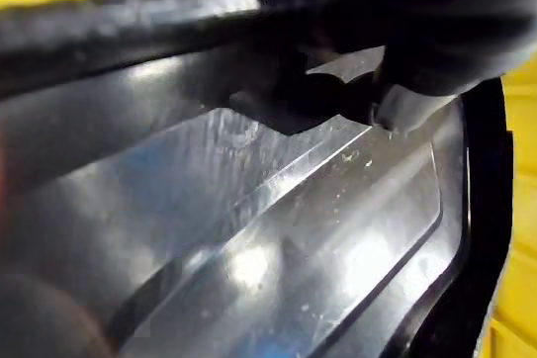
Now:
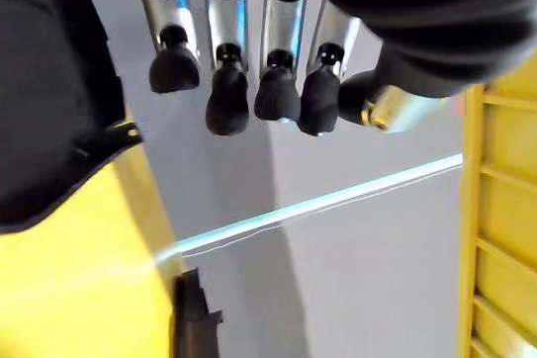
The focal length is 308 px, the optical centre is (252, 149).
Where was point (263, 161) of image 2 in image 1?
hidden
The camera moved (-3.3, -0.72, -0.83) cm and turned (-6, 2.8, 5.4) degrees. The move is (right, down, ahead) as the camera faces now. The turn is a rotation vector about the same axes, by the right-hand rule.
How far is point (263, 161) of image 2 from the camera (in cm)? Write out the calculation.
In image 1: hidden, so can't triangulate
Estimated depth ~ 82.4 cm
